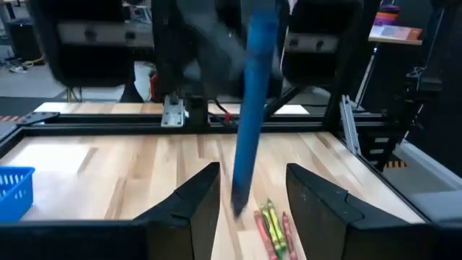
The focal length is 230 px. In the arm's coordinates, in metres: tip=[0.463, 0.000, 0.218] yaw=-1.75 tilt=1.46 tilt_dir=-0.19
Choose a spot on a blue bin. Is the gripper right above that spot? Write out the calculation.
Blue bin: pixel (16, 195)
Where the gripper would land: below the picture
Offset right in the picture ≈ -0.284 m
Offset up in the picture ≈ 0.146 m
Picture right, in the arm's axes = (cos(yaw), sin(yaw)) = (cos(-1.75), sin(-1.75)) = (-0.178, -0.984)
Picture up, in the arm's axes = (-sin(yaw), cos(yaw)) = (0.984, -0.178)
Move = offset right * picture right + offset up * picture up = -0.284 * (-0.178, -0.984) + 0.146 * (0.984, -0.178) = (0.194, 0.253) m
Goal = tip + move = (0.463, 0.000) + (0.194, 0.253) = (0.657, 0.253) m
Distance to move = sqrt(0.194^2 + 0.253^2) = 0.319 m
Lined up (within 0.02 m)? 0.319 >= 0.02, so no
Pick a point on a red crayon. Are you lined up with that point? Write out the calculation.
Red crayon: pixel (258, 219)
Where the gripper would land: below the picture
Offset right in the picture ≈ 0.044 m
Offset up in the picture ≈ 0.172 m
Picture right, in the arm's axes = (cos(yaw), sin(yaw)) = (cos(-1.75), sin(-1.75)) = (-0.178, -0.984)
Picture up, in the arm's axes = (-sin(yaw), cos(yaw)) = (0.984, -0.178)
Move = offset right * picture right + offset up * picture up = 0.044 * (-0.178, -0.984) + 0.172 * (0.984, -0.178) = (0.161, -0.074) m
Goal = tip + move = (0.463, 0.000) + (0.161, -0.074) = (0.624, -0.074) m
Distance to move = sqrt(0.161^2 + (-0.074)^2) = 0.177 m
Lined up (within 0.02 m)? 0.177 >= 0.02, so no
